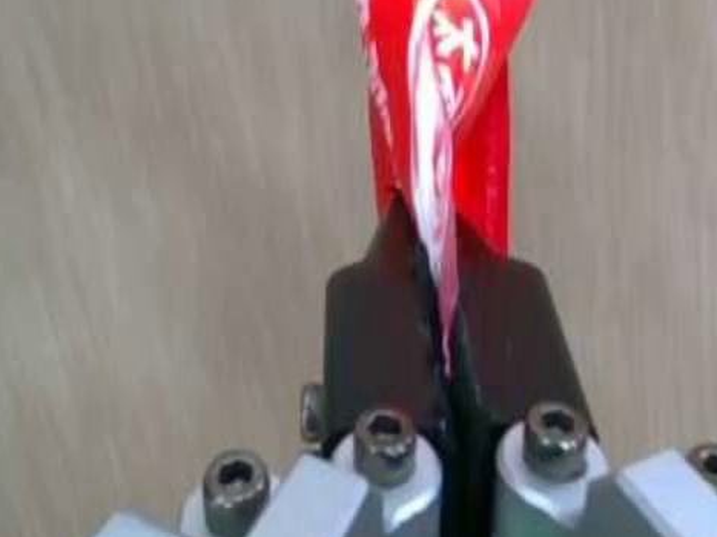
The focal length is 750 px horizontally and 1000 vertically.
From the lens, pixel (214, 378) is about 32 cm away.
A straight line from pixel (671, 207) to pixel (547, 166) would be 6 cm long.
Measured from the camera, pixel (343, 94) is 37 cm away.
